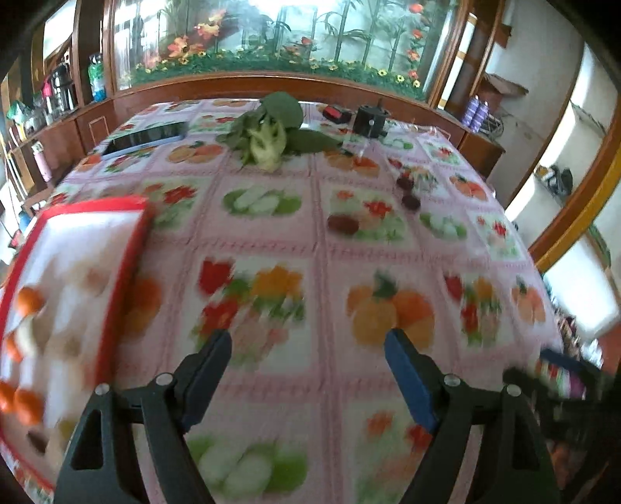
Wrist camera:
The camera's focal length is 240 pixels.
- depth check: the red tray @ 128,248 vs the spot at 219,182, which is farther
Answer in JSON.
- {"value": "spot at 219,182"}
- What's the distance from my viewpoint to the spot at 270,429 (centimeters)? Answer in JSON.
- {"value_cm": 13.0}
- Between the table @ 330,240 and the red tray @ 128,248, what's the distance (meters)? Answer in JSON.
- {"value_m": 0.185}
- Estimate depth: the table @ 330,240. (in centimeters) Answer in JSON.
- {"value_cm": 23.0}
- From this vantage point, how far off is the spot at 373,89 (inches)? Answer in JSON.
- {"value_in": 37.1}
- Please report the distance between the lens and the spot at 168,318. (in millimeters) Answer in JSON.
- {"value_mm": 161}
